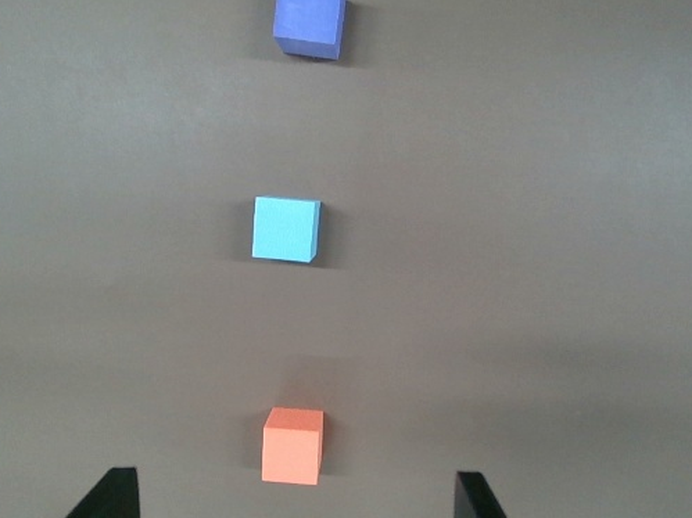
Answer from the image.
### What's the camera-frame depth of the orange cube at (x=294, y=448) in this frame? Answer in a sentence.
Looking through the camera, the orange cube at (x=294, y=448) is about 57 centimeters away.

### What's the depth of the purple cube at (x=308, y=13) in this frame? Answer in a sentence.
Looking through the camera, the purple cube at (x=308, y=13) is about 51 centimeters away.

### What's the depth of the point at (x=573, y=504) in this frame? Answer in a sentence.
Looking through the camera, the point at (x=573, y=504) is about 63 centimeters away.

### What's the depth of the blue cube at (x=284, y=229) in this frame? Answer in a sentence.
Looking through the camera, the blue cube at (x=284, y=229) is about 54 centimeters away.

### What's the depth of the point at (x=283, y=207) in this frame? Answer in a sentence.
Looking through the camera, the point at (x=283, y=207) is about 53 centimeters away.

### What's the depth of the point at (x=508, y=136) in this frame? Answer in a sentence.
Looking through the camera, the point at (x=508, y=136) is about 58 centimeters away.

